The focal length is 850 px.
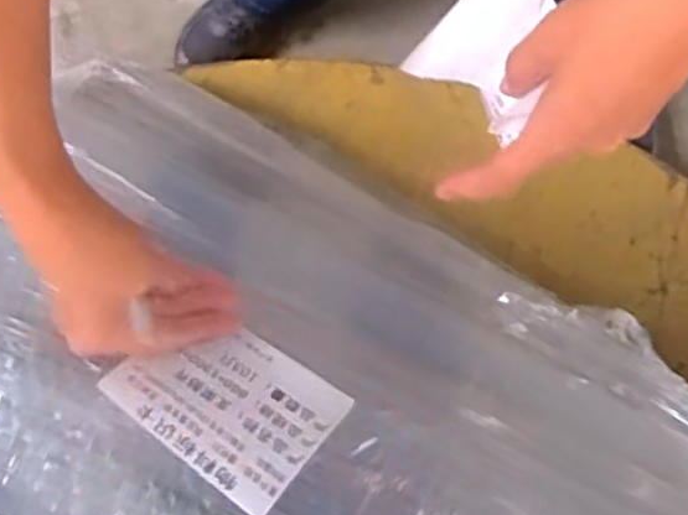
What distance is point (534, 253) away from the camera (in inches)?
38.72

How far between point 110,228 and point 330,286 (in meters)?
0.58

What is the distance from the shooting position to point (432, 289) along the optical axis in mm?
920

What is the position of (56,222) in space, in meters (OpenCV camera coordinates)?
(-0.120, -0.016, 0.361)

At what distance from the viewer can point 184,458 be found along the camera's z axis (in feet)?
1.33

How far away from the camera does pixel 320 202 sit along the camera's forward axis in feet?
3.22

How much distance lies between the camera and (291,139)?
3.280 feet

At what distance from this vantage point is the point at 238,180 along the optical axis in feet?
3.19

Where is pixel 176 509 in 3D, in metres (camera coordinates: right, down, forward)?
(-0.074, 0.108, 0.399)

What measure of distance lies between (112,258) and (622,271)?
0.74 m

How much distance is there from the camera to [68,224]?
14.34 inches

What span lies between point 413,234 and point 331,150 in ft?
0.47

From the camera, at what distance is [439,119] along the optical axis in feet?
3.27

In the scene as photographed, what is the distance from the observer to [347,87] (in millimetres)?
1020

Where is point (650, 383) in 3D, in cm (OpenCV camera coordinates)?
(28.8, 11.4, 82.4)

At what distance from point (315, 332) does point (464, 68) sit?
1.782 feet

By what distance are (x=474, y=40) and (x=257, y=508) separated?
24.0 centimetres

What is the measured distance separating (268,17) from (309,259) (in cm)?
31.7
